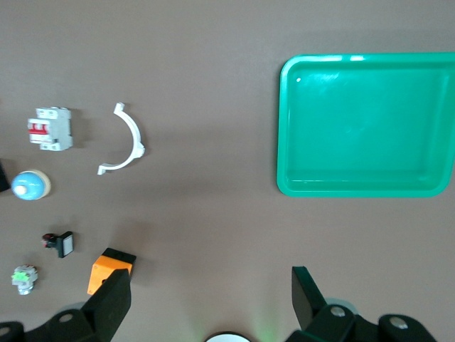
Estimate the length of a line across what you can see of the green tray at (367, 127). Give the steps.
True span ≈ 26.4 cm
Edges: (366, 54), (366, 196)
Span in the image = 196 - 54 = 142 px
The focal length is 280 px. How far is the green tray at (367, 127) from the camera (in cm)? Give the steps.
Depth = focal length * true span / span in the image = 280 * 26.4 / 142 = 52.1 cm
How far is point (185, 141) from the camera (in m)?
0.551
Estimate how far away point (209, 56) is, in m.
0.505
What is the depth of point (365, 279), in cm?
62.4
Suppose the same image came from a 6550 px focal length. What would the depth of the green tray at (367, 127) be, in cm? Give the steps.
Depth = focal length * true span / span in the image = 6550 * 26.4 / 142 = 1217.7 cm
